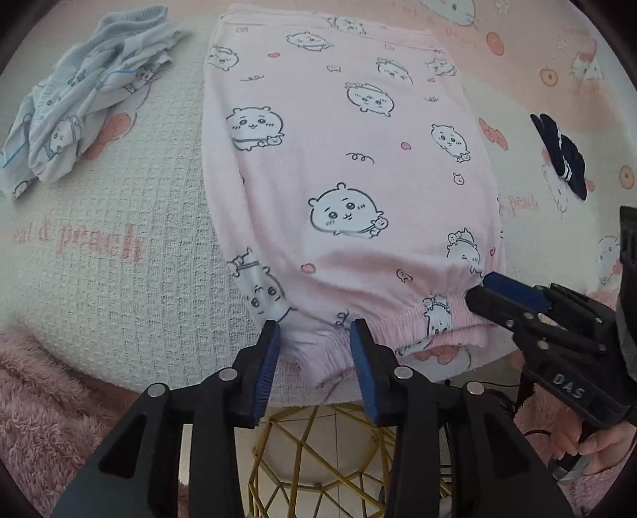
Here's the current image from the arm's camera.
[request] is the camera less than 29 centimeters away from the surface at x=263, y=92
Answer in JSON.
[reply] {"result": true}
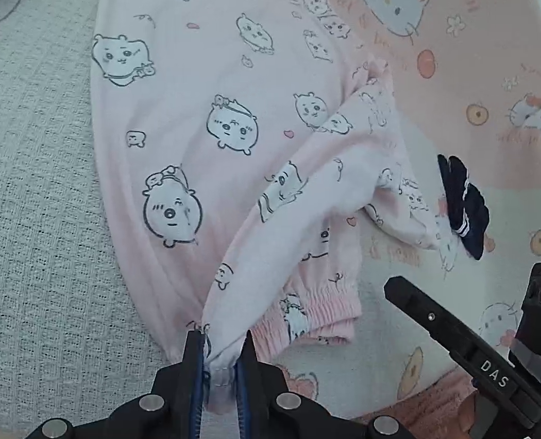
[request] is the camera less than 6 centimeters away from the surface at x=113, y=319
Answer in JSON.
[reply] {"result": false}
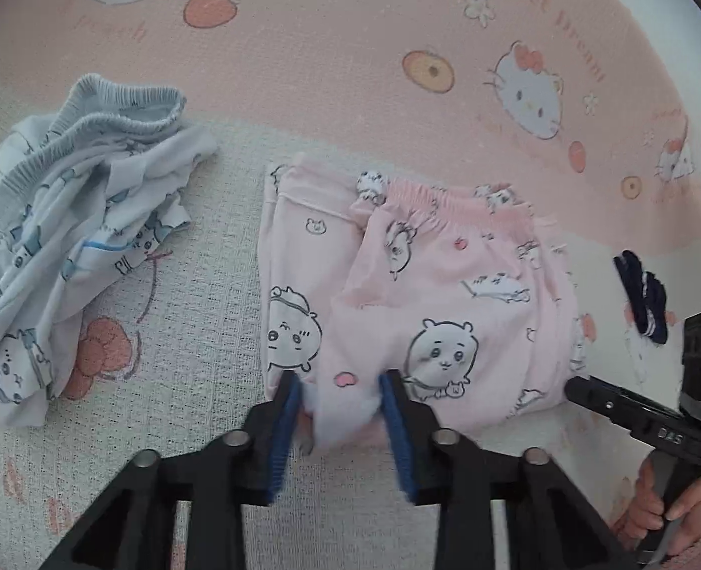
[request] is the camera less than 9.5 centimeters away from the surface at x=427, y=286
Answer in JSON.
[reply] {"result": false}
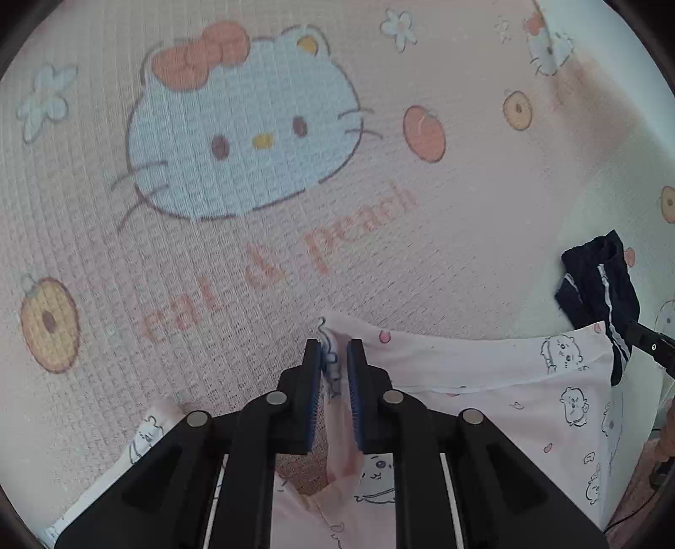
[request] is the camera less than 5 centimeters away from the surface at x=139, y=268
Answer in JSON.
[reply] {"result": false}
